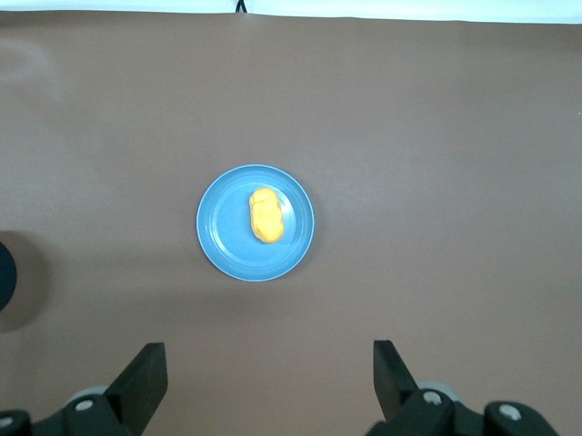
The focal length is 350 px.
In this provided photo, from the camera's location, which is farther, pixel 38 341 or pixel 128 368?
pixel 38 341

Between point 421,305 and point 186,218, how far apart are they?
0.443 meters

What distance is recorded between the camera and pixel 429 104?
2.042ft

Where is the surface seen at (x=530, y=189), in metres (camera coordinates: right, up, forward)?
(0.428, 0.054, 0.629)

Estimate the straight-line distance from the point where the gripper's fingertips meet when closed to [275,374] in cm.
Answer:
50.5

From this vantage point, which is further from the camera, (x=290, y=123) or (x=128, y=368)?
(x=290, y=123)

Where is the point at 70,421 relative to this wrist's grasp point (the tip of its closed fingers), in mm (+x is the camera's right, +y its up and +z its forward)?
(-51, 4, -68)

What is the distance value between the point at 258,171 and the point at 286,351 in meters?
0.321

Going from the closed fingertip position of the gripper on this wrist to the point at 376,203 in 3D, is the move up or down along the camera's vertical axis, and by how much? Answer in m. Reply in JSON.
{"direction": "up", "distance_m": 0.087}

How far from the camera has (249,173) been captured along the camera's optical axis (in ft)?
1.974

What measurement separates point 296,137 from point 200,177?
182mm

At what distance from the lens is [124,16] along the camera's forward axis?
1.985 feet

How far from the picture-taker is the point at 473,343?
63.0 cm

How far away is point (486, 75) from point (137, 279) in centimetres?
71.7

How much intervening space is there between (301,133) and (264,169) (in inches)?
3.66

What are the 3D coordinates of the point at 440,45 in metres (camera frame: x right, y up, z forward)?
(0.263, 0.311, 0.623)

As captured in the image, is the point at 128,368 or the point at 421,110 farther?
the point at 421,110

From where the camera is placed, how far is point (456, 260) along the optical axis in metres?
0.627

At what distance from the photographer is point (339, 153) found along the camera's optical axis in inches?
24.35

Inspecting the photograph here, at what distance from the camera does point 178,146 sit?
0.610 meters

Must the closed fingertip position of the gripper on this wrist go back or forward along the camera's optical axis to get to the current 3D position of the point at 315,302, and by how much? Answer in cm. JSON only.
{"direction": "forward", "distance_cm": 45.7}

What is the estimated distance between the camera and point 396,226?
623 millimetres

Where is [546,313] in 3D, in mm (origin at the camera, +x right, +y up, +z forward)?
(461, -172, 633)

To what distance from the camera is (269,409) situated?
621mm

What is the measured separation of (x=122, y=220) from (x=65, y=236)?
0.103 m
